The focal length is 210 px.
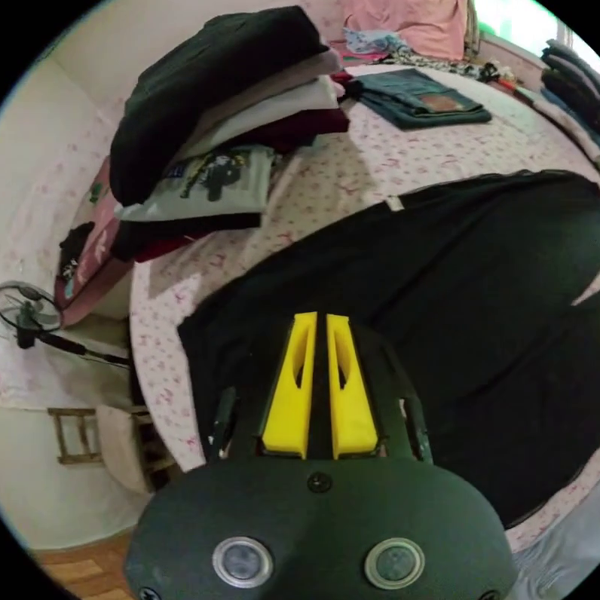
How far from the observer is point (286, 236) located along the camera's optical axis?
33.1 cm

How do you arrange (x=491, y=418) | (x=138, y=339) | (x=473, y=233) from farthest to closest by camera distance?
(x=138, y=339) > (x=473, y=233) > (x=491, y=418)

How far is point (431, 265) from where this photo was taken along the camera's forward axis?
241 millimetres

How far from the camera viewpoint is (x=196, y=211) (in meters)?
0.293

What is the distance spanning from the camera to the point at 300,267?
0.951ft

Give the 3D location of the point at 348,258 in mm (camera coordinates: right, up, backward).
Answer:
(64, 55, -275)

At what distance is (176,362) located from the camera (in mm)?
336

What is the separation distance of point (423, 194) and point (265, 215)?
0.263 metres

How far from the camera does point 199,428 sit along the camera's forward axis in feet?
0.936

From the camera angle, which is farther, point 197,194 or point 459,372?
point 197,194

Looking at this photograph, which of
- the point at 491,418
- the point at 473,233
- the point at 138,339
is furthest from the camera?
the point at 138,339

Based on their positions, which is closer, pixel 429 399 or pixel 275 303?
pixel 429 399

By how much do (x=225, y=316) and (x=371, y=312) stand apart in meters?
0.198

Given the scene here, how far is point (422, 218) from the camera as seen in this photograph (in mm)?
262

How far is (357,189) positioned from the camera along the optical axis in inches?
12.54

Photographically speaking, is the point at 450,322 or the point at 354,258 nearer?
the point at 450,322

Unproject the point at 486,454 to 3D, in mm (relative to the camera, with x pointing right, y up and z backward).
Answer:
(218, -181, -143)

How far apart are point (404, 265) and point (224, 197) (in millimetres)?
271

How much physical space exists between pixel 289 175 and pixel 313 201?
0.308 feet

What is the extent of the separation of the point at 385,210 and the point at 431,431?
11.76 inches

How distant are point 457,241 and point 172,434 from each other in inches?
22.11

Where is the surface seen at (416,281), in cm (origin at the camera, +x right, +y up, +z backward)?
(14.6, 2.6, -24.3)

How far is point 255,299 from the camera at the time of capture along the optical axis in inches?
11.38
